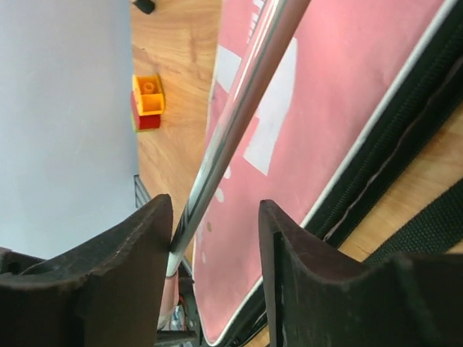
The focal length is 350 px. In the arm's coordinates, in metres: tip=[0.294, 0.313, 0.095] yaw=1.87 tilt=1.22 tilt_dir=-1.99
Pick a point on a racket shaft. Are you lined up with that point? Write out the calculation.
Racket shaft: pixel (258, 64)
Where the gripper would land if it went straight down: (317, 185)
Offset right in the image ≈ 0.054 m, after correcting for the viewing angle (in raw pixels, the point is left of the landing spot)
Offset up in the image ≈ 0.053 m
Image right, in the arm's axes = (cos(yaw), sin(yaw)) = (cos(1.87), sin(1.87)) = (-0.295, 0.956)
Image up, in the arm's axes = (-sin(yaw), cos(yaw)) = (-0.956, -0.295)
Move = offset right × image right + offset up × image up = 0.054 × (-0.295, 0.956) + 0.053 × (-0.956, -0.295) = (-0.067, 0.036) m
New position = tip + move = (0.294, 0.313) + (-0.067, 0.036) = (0.227, 0.349) m
Length of the move = √((-0.067)² + 0.036²) = 0.076 m
Lined up (within 0.02 m)? 0.076 ≥ 0.02, so no
